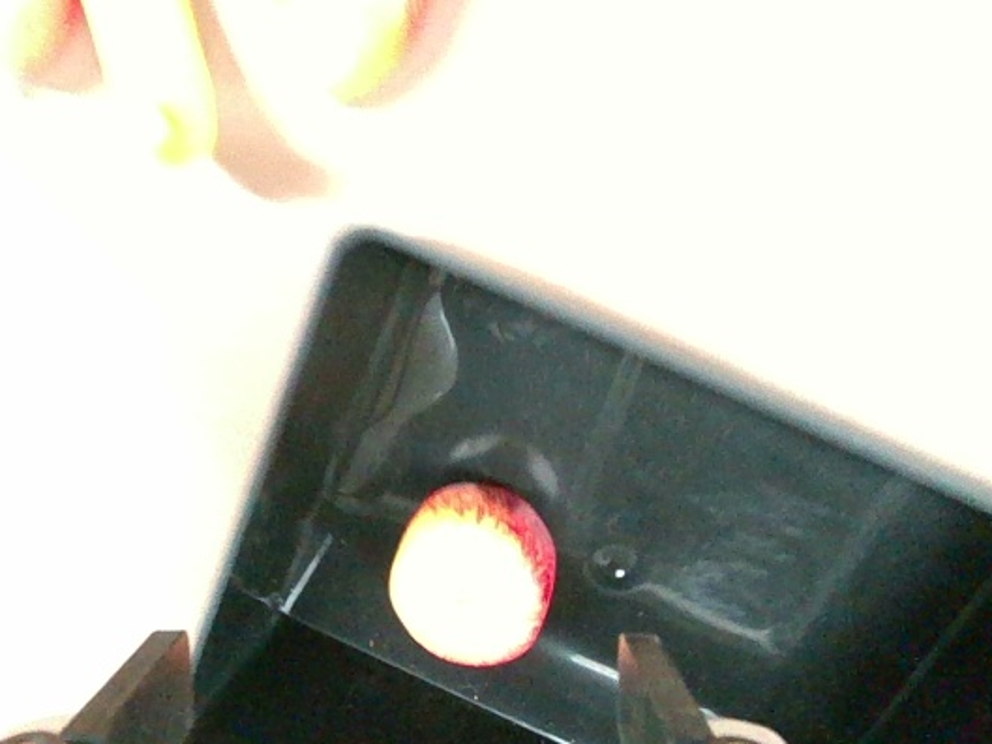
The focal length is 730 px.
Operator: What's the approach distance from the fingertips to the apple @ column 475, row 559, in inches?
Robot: 5.2 inches
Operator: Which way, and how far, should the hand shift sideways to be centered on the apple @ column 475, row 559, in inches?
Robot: 0.8 inches to the right
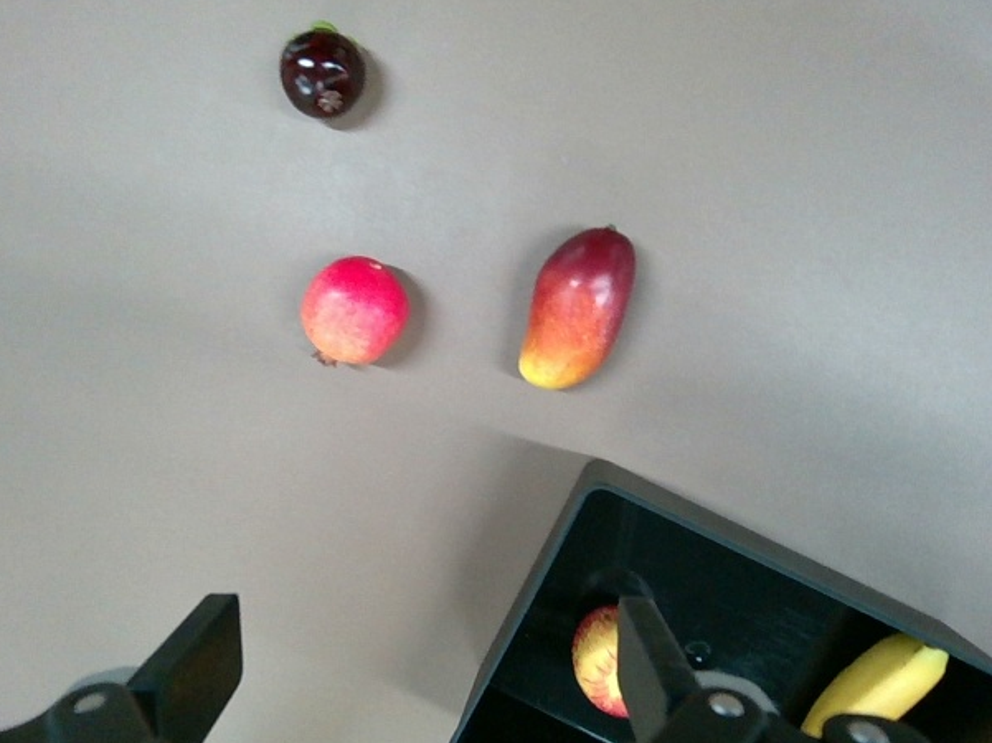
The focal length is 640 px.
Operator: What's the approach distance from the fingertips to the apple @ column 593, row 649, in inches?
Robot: 11.4 inches
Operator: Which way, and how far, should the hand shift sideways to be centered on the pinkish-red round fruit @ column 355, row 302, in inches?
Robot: 2.7 inches to the left
